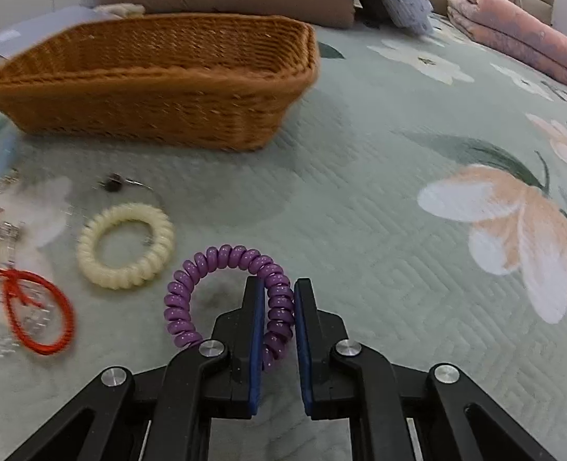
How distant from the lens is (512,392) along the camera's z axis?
0.113 meters

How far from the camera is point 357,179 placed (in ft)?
0.678

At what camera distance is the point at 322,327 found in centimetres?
9.3

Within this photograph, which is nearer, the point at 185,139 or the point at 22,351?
the point at 22,351

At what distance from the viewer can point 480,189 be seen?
8.48 inches

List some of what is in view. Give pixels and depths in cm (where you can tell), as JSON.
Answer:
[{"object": "purple spiral hair tie", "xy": [218, 280]}, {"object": "red cord", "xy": [36, 306]}, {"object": "cream spiral tie", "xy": [127, 247]}, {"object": "folded pink blanket", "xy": [519, 31], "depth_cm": 76.6}]

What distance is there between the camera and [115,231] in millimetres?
158

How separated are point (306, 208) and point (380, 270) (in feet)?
0.182

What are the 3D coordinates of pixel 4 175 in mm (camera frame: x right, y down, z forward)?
(-218, -38, 176)

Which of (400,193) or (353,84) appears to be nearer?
(400,193)

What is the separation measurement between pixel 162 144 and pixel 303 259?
0.435 feet

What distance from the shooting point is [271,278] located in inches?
4.89

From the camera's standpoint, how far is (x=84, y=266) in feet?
0.447

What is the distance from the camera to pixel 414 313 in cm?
14.3

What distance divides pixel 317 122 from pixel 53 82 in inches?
8.06

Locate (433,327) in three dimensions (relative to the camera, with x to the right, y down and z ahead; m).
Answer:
(0.072, 0.048, 0.138)

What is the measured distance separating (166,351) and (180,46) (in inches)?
11.73

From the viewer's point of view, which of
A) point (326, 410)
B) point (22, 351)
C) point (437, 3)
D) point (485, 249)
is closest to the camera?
point (326, 410)
